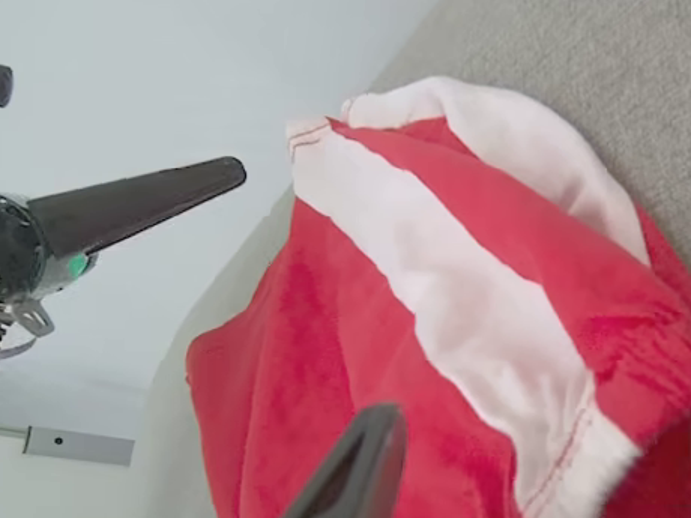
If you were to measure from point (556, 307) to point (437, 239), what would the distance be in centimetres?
5.2

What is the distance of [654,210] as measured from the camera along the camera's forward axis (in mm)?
157

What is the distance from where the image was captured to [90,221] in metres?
0.34

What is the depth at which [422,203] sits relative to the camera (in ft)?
0.61

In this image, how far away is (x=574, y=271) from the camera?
129mm

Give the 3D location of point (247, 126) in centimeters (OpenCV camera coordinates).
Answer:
(-8.7, -12.1, 75.5)

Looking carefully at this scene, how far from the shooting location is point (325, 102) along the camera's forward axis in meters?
0.71

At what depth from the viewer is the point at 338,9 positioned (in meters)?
0.62

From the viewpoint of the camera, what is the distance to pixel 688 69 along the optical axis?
16.1 centimetres

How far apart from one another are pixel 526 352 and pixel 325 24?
55.4 centimetres

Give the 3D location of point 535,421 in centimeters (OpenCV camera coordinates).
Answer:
(2.9, 2.6, 11.4)

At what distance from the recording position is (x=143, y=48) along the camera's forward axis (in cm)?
68.5

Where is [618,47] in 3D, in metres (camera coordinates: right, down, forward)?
(0.070, -0.056, 0.189)

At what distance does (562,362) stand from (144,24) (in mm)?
610

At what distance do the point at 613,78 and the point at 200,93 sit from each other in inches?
22.75

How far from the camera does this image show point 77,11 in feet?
2.16

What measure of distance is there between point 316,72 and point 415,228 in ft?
1.71
